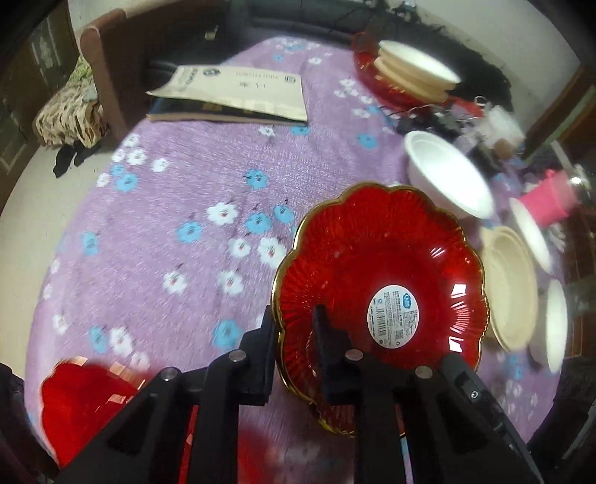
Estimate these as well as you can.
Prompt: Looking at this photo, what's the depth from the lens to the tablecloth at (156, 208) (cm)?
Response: Looks like 17.9 centimeters.

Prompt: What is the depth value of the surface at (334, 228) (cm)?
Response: Its depth is about 13.4 centimeters.

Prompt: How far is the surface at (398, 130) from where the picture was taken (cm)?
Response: Around 26.6 centimeters.

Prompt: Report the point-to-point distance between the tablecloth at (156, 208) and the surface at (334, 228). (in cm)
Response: 15.9 centimeters or so.

